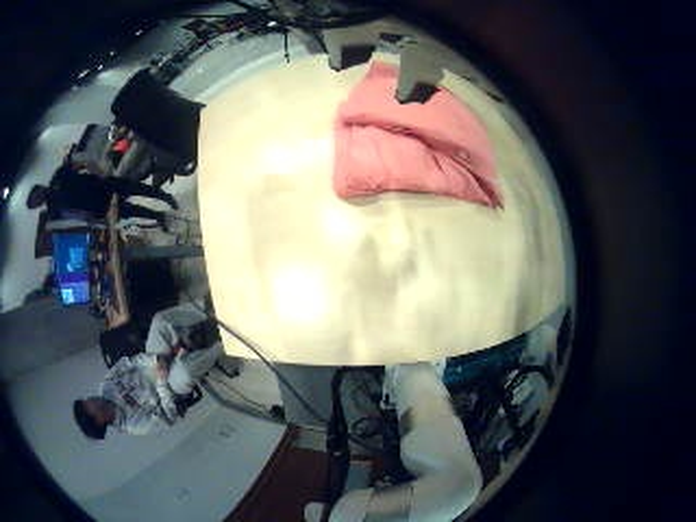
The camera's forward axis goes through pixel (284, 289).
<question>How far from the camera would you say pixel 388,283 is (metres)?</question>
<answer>0.22 metres.</answer>
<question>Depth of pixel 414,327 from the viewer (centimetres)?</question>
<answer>22 centimetres.</answer>
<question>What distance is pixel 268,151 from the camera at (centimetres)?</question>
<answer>26 centimetres.</answer>
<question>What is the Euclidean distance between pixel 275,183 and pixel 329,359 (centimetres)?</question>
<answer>34 centimetres.</answer>
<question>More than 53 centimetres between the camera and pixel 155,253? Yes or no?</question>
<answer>Yes.</answer>
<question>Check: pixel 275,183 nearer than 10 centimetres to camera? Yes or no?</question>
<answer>No.</answer>
